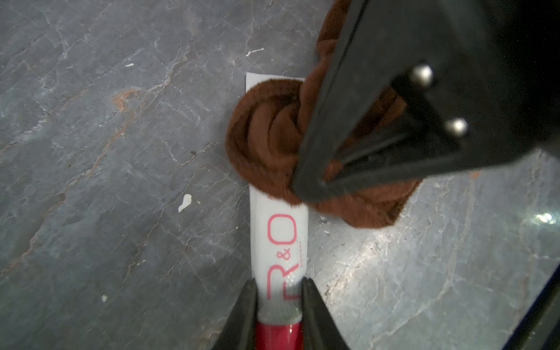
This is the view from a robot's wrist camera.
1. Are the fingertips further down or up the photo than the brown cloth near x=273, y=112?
Down.
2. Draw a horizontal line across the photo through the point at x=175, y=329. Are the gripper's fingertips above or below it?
Above.
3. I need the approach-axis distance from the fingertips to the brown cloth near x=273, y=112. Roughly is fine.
Approximately 0.05 m.
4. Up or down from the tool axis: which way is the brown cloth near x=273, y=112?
Up.
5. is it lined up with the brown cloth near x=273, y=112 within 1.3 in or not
No.
